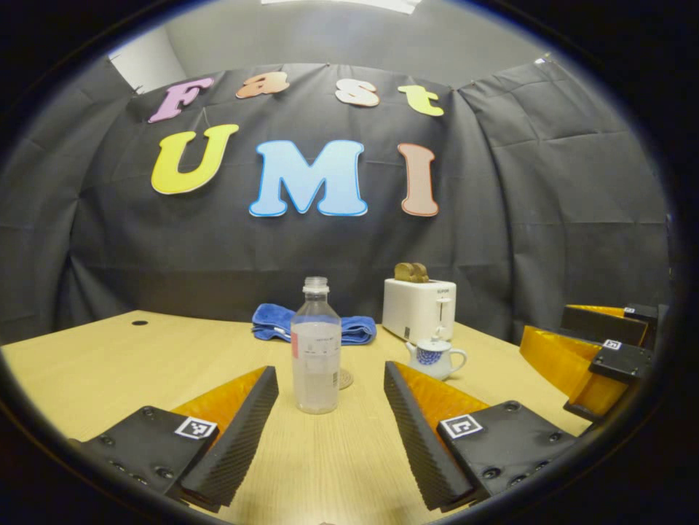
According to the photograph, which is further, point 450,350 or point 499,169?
point 499,169

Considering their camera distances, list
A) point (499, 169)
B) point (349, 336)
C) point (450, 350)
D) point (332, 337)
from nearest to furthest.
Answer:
1. point (332, 337)
2. point (450, 350)
3. point (349, 336)
4. point (499, 169)

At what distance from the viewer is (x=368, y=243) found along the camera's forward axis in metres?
0.74

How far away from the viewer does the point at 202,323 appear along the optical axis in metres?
0.62

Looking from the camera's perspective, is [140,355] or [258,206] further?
[258,206]

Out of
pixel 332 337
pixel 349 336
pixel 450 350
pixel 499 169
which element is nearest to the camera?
pixel 332 337

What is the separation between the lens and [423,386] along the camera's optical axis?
10.6cm

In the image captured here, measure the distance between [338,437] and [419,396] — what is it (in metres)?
0.20

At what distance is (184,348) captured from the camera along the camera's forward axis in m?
0.41

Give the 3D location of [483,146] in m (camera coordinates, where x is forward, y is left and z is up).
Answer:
(0.747, -0.575, 0.546)

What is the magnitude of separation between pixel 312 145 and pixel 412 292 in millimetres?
652

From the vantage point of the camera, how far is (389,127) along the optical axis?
0.78 meters

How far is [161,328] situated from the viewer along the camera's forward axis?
50.9 centimetres

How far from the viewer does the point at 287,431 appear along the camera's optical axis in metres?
0.21

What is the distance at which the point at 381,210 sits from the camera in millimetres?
752

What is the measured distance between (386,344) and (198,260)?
0.66m

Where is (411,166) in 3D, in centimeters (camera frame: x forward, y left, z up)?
(77.5, -23.7, 40.0)

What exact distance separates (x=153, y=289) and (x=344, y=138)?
0.96m

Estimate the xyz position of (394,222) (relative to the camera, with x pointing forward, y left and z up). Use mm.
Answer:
(755, -151, 152)

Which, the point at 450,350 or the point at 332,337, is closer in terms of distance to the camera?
the point at 332,337

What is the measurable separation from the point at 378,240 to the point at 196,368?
25.41 inches

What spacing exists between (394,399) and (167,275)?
848mm

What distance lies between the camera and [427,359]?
346mm
